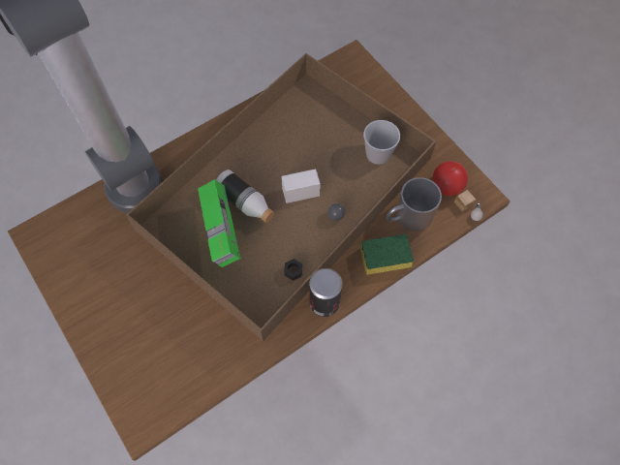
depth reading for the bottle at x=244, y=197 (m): 1.40
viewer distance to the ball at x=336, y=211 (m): 1.40
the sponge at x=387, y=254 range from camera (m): 1.36
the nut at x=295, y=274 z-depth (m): 1.35
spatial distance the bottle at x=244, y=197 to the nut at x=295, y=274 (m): 0.21
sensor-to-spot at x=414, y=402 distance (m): 2.14
